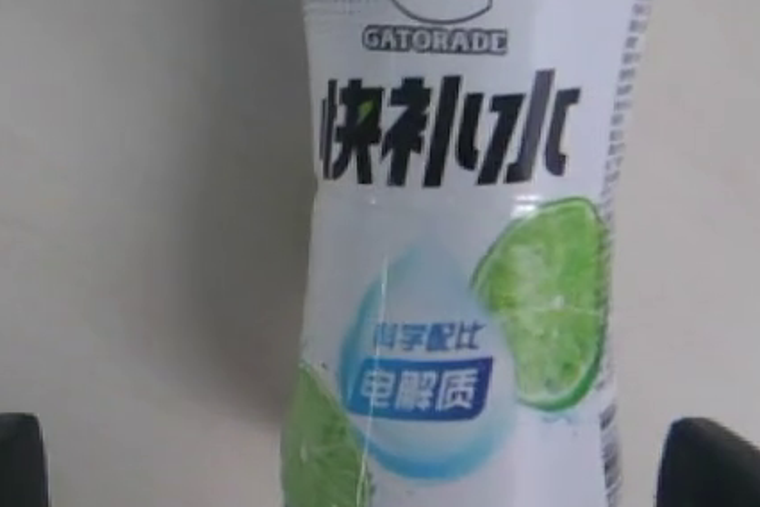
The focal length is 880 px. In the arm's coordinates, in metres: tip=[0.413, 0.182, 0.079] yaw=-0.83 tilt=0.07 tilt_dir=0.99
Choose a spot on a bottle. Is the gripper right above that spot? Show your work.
Bottle: pixel (470, 252)
Going straight down, the gripper lands at: (348, 354)
Offset right in the image: about 0.020 m
Offset up in the image: about 0.020 m
Image right, in the arm's axes = (cos(yaw), sin(yaw)) = (cos(-0.83), sin(-0.83)) = (0.675, -0.738)
Image up, in the arm's axes = (-sin(yaw), cos(yaw)) = (0.738, 0.675)
Move = offset right * image right + offset up * image up = 0.020 * (0.675, -0.738) + 0.020 * (0.738, 0.675) = (0.028, -0.001) m
New position = tip + move = (0.413, 0.182) + (0.028, -0.001) = (0.441, 0.181) m
Distance to move = sqrt(0.028^2 + (-0.001)^2) = 0.028 m
Lined up (within 0.02 m)? 0.028 >= 0.02, so no
